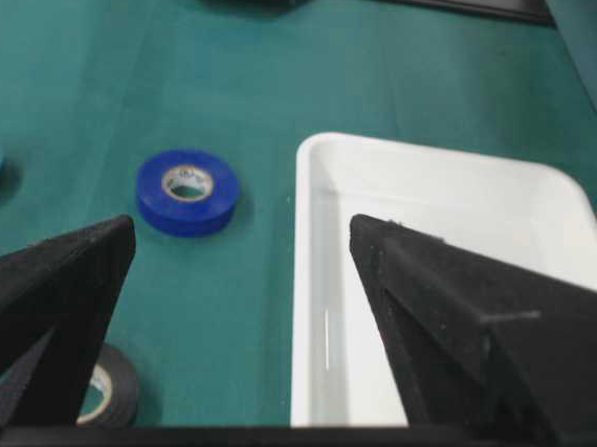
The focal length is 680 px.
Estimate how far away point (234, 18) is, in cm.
67.6
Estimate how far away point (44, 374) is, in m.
0.122
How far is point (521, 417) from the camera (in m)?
0.078
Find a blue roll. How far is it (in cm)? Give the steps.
Pixel: (185, 187)
Endpoints: (136, 193), (238, 193)
Size in the image = 238 - 136 = 102 px
True size: about 7.1 cm
Distance from the camera = focal length * true size / size in the image = 680 * 7.1 / 102 = 47.3 cm
